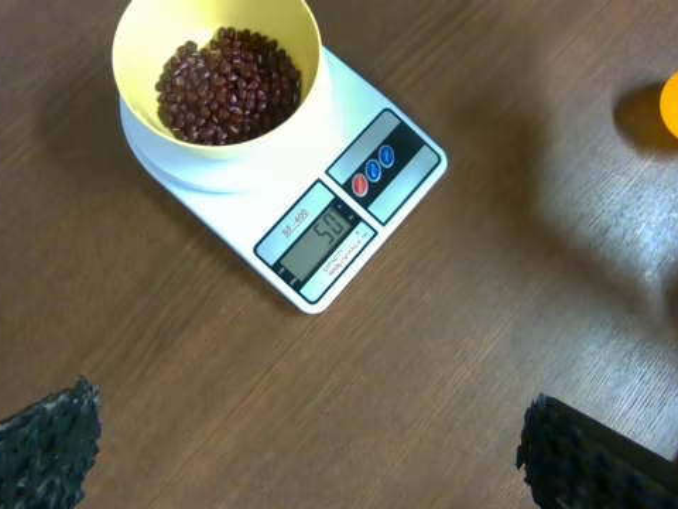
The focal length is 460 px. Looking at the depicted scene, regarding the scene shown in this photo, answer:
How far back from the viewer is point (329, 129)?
321mm

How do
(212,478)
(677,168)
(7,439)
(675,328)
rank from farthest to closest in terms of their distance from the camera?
1. (677,168)
2. (675,328)
3. (212,478)
4. (7,439)

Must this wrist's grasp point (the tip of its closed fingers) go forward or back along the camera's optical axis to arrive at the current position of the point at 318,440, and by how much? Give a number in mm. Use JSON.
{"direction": "forward", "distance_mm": 206}

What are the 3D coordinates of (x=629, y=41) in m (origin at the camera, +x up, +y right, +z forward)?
(0.176, 0.239, 0.386)

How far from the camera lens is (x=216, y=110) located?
0.288m

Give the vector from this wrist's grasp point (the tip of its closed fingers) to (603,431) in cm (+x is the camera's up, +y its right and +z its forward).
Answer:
(0.4, 5.0, -1.6)

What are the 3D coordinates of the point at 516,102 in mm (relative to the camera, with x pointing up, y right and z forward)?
(119, 139, 366)

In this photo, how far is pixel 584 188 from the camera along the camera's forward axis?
1.167ft

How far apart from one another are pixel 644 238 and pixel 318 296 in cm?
25.1

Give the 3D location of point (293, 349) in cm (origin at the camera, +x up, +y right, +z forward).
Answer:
(-6.5, -3.2, 31.1)

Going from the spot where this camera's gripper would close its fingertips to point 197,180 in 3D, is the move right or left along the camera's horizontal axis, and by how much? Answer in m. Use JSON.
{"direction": "left", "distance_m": 0.087}

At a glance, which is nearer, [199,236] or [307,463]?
[307,463]

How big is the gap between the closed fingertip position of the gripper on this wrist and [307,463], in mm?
227

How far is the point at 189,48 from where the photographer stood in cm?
30.2

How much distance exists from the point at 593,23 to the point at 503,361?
29.0 centimetres

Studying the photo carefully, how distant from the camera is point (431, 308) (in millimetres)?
326

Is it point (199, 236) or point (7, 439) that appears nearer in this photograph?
point (7, 439)

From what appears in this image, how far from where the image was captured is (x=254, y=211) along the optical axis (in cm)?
30.4

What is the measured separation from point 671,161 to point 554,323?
16.5 centimetres

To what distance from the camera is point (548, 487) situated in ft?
0.305

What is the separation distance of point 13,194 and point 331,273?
23.4 cm

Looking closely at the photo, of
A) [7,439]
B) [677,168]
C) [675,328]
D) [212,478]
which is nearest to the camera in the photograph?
[7,439]

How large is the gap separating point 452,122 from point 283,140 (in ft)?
0.454

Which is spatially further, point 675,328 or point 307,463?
point 675,328

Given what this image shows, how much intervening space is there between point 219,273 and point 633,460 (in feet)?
0.914

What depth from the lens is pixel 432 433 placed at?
309mm

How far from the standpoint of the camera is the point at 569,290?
1.110 ft
